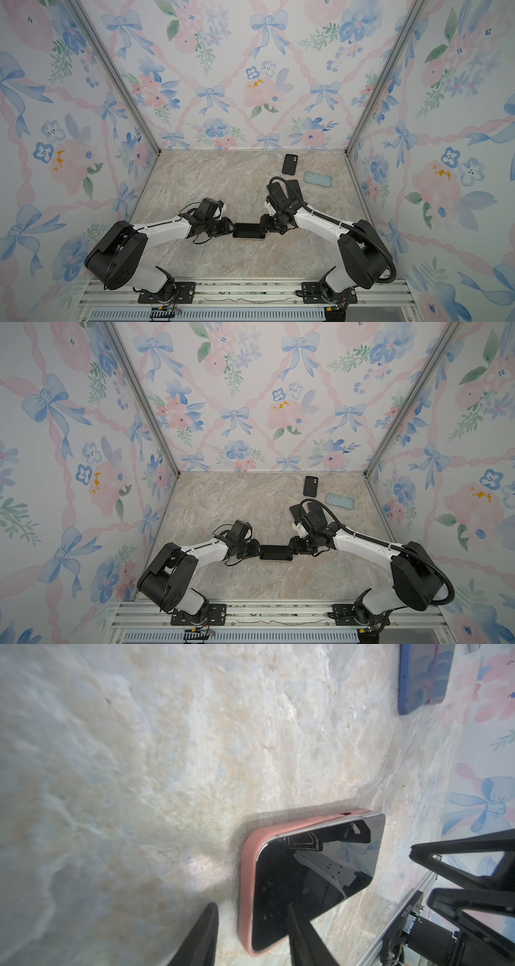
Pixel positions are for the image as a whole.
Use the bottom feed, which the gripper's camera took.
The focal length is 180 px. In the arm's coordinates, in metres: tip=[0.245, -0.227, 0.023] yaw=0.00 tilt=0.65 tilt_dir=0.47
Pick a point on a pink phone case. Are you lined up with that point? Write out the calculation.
Pink phone case: at (247, 867)
Spot straight below the gripper: (245, 906)
Error right in the picture ≈ 0.001 m
Error up in the picture ≈ 0.021 m
Picture right, in the arm's axes = (cos(yaw), sin(yaw)) = (cos(0.00), sin(0.00)) = (1.000, 0.000)
Picture up, in the arm's axes = (-sin(yaw), cos(yaw)) = (0.000, 1.000)
Move = error right · picture right + error up · picture up = 0.001 · (1.000, 0.000) + 0.021 · (0.000, 1.000) = (0.001, 0.021) m
Target = tip + move = (0.245, -0.227) + (0.001, 0.021) = (0.246, -0.206) m
Length of the move = √(0.001² + 0.021²) = 0.021 m
Lined up (within 0.02 m)? 0.021 ≥ 0.02, so no
